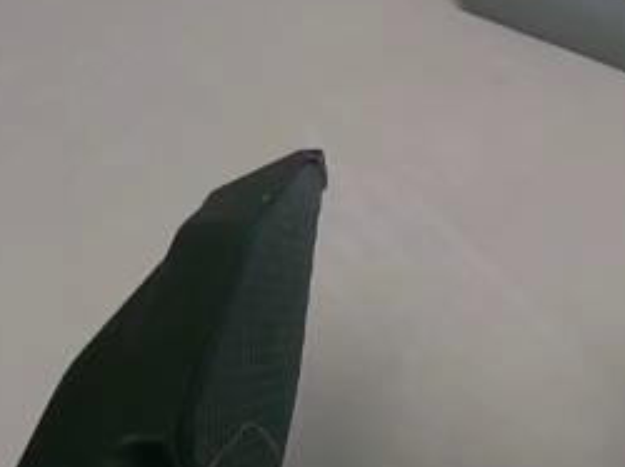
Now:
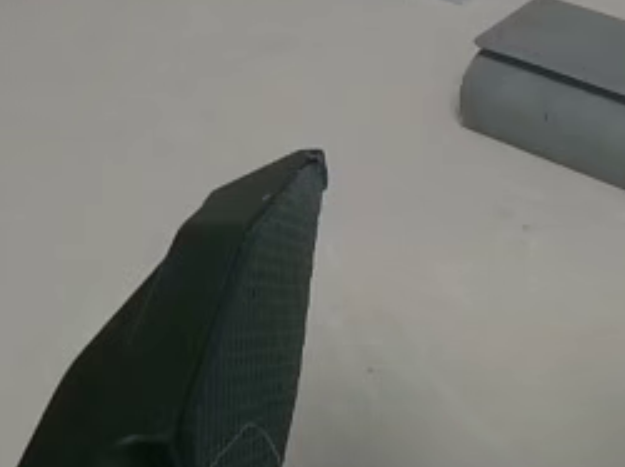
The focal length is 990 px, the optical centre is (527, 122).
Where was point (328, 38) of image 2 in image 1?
out of view
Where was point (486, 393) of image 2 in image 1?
[477, 229]
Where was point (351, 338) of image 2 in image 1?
[352, 181]
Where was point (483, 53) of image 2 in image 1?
out of view
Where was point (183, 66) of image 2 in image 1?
out of view
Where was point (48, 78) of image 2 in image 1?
out of view
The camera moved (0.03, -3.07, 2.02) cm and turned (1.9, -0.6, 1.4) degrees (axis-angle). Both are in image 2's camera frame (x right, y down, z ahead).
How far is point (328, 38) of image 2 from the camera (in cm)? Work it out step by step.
In image 1: out of view, so can't triangulate
Depth ≈ 39.3 cm
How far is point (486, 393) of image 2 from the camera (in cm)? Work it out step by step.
In image 1: (477, 229)
Lens distortion: small
Corrected for the turn = (477, 229) rotated by (-1.9, 0.6, -1.4) degrees = (490, 263)
Shift in y = 263 - 393 = -130 px
Pixels from centre = 263 - 122 = 141 px
Depth = (focal length * move down - pixels from centre * move ahead) / shift = (990 * (-3.07) - 141 * 2.02) / (-130) = (-3039.3 - 284.82) / (-130) = -3324.12 / (-130) = 25.6 cm
